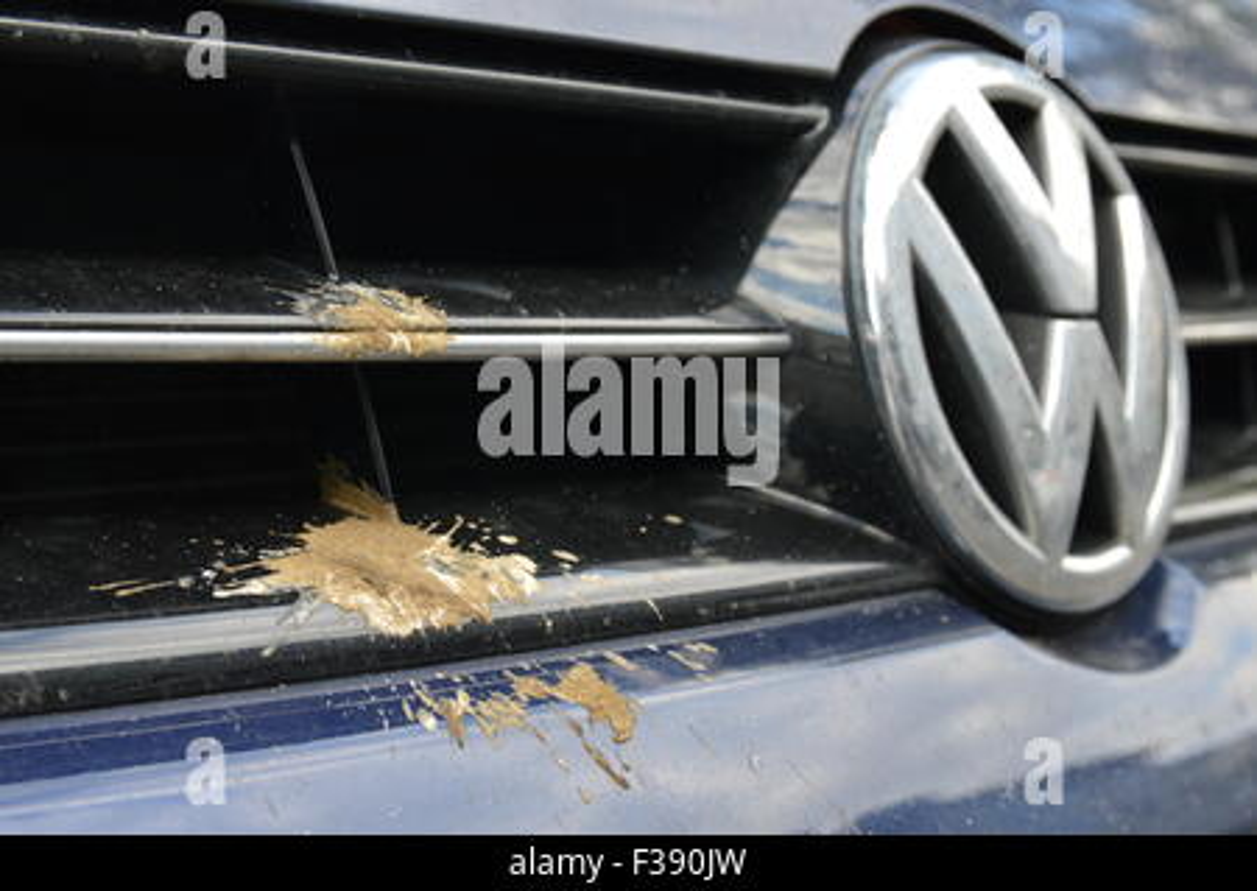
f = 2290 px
Query: Measure longest side of the circular chrome badge. Give it in cm. Just the number.
Result: 13.2
Query: Find the distance between the circular chrome badge and the camera. Give it in cm. Just the number.
Result: 53.4
